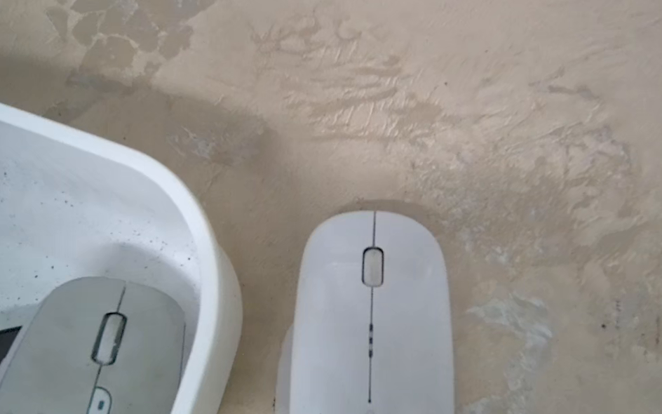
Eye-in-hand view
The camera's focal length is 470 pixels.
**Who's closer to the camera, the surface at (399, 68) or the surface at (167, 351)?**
surface at (167, 351)

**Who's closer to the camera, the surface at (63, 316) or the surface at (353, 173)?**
surface at (63, 316)

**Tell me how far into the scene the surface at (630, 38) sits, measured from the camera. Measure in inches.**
8.5

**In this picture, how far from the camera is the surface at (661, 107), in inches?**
8.1

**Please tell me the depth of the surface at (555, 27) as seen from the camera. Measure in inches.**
8.7

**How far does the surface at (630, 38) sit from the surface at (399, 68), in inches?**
4.0

